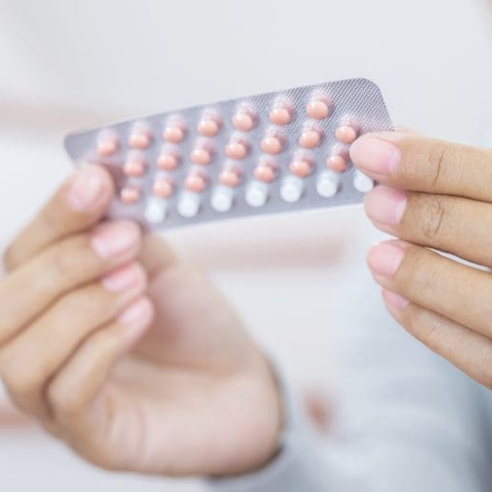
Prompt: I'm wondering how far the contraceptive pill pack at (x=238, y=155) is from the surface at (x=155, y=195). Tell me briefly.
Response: About 36 mm, straight-line.

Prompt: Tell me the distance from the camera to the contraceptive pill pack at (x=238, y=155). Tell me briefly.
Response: Somewhere near 341 mm.

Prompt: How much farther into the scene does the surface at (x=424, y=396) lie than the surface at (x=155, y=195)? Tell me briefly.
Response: Close to 118 mm.

